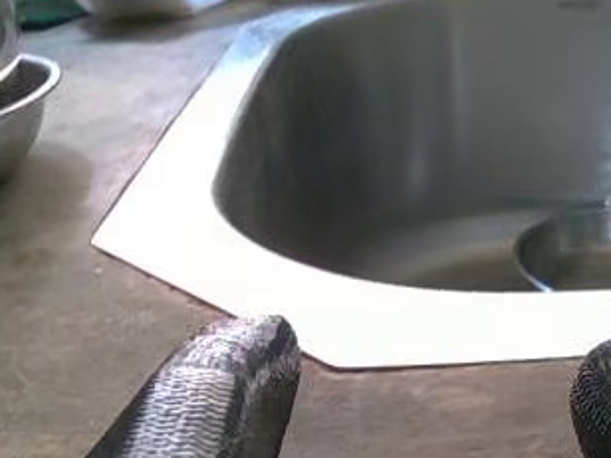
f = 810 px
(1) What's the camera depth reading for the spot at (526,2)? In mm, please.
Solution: 579
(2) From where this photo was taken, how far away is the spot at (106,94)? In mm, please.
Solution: 402
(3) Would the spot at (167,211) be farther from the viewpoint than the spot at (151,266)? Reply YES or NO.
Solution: YES
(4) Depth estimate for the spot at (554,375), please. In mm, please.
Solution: 149
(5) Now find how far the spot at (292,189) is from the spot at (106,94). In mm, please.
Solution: 105
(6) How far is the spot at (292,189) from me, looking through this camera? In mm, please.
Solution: 437
